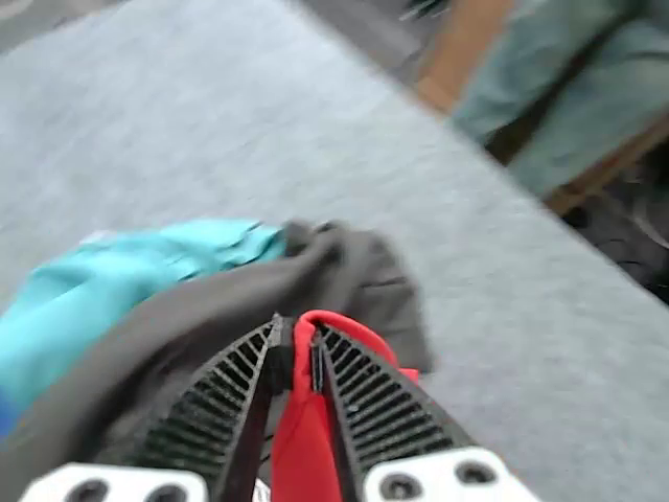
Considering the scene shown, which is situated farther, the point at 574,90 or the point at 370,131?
the point at 574,90

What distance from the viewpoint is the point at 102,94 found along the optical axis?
1.393 ft

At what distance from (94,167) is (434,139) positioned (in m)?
0.316

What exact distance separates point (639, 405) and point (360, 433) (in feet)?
1.385

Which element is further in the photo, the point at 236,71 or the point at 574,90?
the point at 574,90

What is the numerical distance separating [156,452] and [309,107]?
1.383 feet

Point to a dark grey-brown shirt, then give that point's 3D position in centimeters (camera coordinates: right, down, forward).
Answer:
(355, 276), at (2.4, 2.2, 35.4)

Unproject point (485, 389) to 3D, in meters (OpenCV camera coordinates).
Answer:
(0.129, 0.113, 0.381)

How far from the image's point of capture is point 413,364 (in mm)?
367

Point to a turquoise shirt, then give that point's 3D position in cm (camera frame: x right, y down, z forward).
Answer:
[116, 283], at (-12.1, 2.1, 27.8)

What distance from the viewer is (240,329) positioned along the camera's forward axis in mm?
294

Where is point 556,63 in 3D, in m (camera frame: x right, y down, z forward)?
(0.373, -0.295, 0.766)

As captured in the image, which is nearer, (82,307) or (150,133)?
(82,307)

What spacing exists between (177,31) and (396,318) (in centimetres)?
35.1

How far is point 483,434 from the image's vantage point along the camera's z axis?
14.37 inches

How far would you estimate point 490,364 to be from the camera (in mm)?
391

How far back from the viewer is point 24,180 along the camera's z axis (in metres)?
0.377

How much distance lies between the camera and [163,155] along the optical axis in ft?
1.351

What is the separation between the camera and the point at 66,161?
1.284 feet
